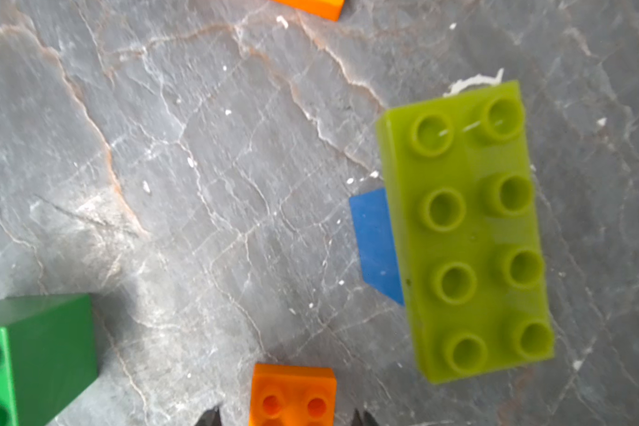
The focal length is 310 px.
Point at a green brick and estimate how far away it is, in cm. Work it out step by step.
Pixel: (452, 143)
Opposite edges: (446, 97), (488, 371)
Apparent size = √((488 - 446)² + (371 - 97)²) = 277 px
Real size ≈ 6.0 cm
Depth = focal length × real size / apparent size = 310 × 6.0 / 277 = 6.7 cm
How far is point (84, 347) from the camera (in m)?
0.114
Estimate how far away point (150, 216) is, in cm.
11.7
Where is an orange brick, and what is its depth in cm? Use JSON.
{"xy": [294, 394], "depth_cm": 11.3}
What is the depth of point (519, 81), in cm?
12.1
